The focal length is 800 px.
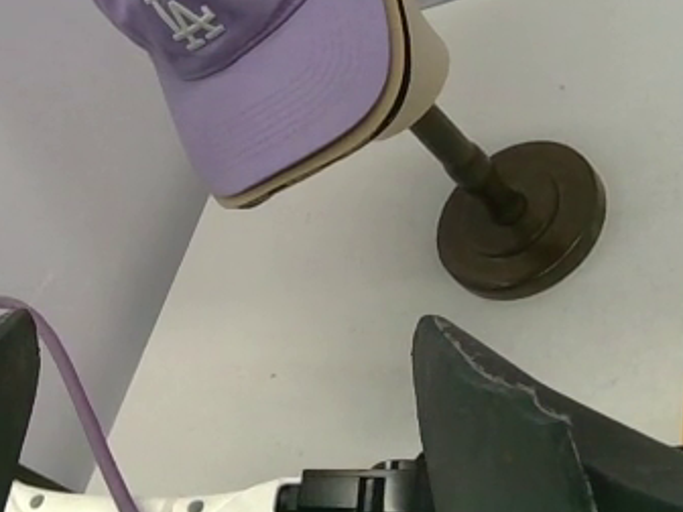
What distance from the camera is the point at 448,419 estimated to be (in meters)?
0.127

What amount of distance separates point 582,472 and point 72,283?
99.7 cm

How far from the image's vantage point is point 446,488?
0.422ft

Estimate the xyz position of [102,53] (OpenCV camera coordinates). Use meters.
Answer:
(-0.322, -0.272, 1.041)

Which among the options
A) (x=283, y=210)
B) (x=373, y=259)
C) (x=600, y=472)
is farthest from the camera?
(x=283, y=210)

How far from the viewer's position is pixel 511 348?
0.685 meters

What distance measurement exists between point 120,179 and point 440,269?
49.9 centimetres

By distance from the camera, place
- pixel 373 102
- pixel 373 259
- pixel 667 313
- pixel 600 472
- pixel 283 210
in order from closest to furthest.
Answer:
pixel 600 472 → pixel 373 102 → pixel 667 313 → pixel 373 259 → pixel 283 210

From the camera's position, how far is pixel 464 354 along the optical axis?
12.2 centimetres

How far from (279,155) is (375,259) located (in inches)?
15.82

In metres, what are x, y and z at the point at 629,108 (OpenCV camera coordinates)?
(0.254, -0.132, 0.736)

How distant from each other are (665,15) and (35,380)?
75.6cm

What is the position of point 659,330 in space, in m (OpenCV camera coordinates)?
(0.233, 0.055, 0.615)

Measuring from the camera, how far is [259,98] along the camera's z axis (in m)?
0.449

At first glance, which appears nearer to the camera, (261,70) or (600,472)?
(600,472)

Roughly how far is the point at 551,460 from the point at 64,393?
39.79 inches

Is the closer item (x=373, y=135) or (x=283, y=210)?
(x=373, y=135)

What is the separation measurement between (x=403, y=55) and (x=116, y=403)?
763mm

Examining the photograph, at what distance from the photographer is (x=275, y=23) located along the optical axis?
43.9 centimetres

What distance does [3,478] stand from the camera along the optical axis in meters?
0.126

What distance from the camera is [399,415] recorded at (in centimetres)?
72.0

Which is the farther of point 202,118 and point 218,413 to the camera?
point 218,413

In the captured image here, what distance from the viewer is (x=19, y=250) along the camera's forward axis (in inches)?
37.51
